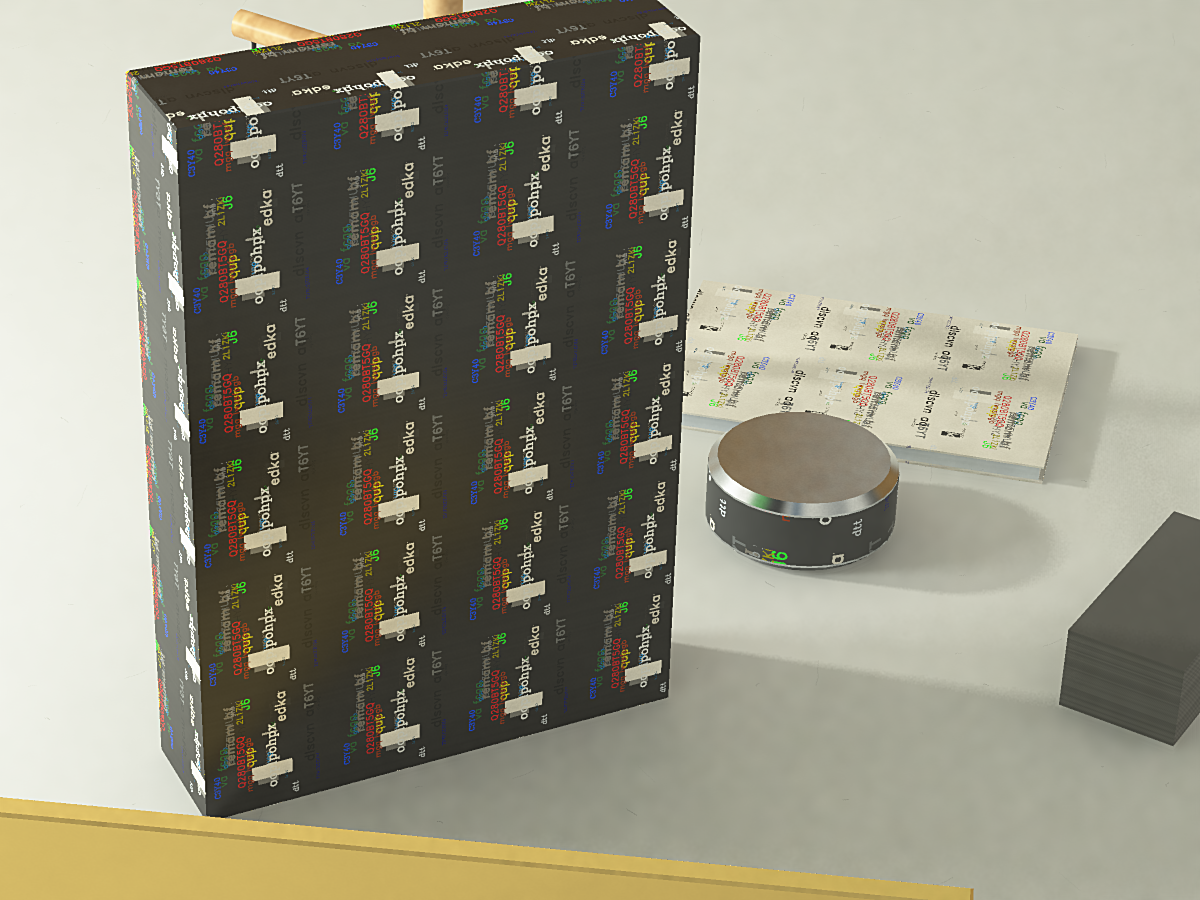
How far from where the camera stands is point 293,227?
1153 millimetres

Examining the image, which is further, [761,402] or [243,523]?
[761,402]

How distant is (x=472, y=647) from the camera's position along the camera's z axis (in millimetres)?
1287

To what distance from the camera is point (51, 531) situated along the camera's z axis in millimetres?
1442

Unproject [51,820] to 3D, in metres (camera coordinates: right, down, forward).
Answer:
(-0.159, 0.107, 0.943)

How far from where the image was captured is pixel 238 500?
1.20m

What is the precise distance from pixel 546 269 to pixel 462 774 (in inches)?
8.61

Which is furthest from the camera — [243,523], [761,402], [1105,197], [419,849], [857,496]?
[1105,197]

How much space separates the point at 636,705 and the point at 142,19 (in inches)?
28.47

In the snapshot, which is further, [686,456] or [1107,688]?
[686,456]

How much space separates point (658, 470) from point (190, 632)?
0.20 meters

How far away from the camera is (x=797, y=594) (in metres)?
1.42

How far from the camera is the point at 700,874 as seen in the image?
929 millimetres

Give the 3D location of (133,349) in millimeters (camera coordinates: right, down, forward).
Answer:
(-226, -49, 1579)

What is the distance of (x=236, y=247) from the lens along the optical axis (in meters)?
1.15

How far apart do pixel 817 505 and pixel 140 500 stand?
12.01 inches

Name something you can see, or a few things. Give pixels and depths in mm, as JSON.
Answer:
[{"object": "book", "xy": [879, 376], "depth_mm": 1559}, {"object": "block", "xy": [1142, 640], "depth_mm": 1328}]

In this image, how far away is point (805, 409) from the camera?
60.28 inches
